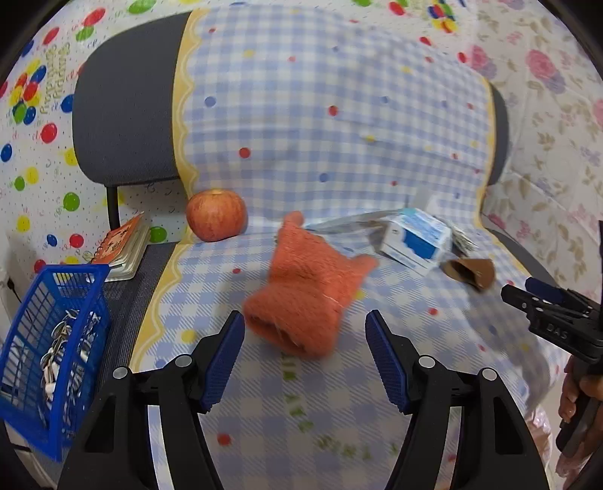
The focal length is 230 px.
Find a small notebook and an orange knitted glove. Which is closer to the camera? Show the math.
Small notebook: pixel (123, 247), depth ≈ 21.2 cm
Orange knitted glove: pixel (309, 287), depth ≈ 17.5 cm
Comparison: 17.5 < 21.2
Answer: orange knitted glove
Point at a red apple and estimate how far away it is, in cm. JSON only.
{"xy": [217, 219], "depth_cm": 26.6}
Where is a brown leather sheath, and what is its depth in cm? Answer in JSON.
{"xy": [473, 270], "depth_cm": 23.6}
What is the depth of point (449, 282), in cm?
24.1
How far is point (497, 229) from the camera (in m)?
0.541
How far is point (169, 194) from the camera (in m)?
0.393
